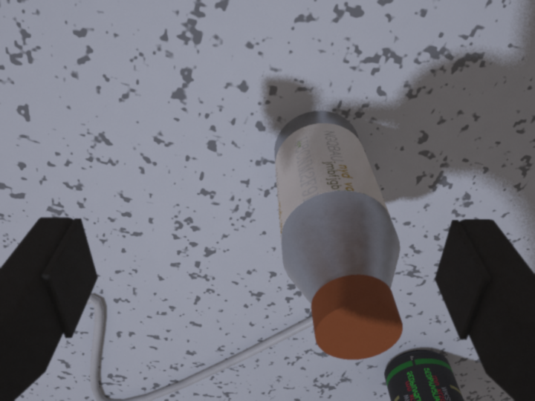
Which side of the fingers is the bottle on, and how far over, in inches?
1.0in to the right.
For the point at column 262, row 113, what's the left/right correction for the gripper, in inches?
0.1in to the left.
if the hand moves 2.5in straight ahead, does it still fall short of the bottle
No.
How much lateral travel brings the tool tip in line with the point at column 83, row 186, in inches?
4.2in to the left.
